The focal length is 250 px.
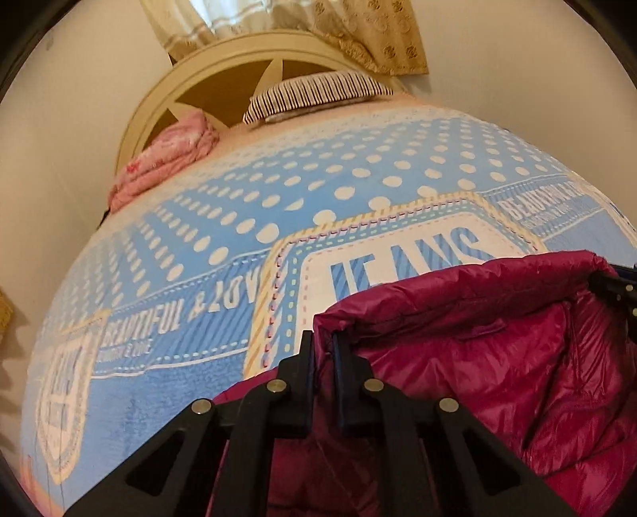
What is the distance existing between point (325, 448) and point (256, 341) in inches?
4.69

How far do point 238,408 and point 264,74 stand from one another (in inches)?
54.01

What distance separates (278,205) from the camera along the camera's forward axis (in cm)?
34.4

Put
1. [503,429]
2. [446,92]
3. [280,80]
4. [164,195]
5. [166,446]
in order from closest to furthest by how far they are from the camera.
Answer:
[166,446]
[503,429]
[164,195]
[280,80]
[446,92]

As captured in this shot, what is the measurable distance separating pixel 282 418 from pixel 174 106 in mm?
1477

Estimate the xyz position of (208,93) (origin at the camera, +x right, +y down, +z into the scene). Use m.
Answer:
(-0.585, -0.930, 0.914)

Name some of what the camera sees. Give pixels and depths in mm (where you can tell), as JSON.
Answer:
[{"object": "striped pillow", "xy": [318, 93], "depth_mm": 802}, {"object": "magenta quilted puffer jacket", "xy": [477, 338], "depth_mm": 133}, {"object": "folded pink blanket", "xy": [167, 158], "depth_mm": 747}, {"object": "blue blanket", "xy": [198, 278], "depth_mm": 277}, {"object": "cream headboard", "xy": [223, 71]}, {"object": "curtain", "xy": [358, 31]}]

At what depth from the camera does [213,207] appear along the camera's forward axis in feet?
1.349

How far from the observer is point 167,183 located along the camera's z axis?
26.88 inches

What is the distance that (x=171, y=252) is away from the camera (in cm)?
34.3

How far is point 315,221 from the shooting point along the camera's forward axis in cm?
29.7

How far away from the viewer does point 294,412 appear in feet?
0.219

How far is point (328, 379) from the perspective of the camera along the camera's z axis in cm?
10.6

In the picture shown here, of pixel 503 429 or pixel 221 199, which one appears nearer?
pixel 503 429

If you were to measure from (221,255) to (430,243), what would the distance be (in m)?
0.249

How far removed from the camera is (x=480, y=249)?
21.0cm

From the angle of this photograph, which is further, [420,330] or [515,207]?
[515,207]

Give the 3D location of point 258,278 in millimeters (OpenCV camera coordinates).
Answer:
(-65, 6, 250)
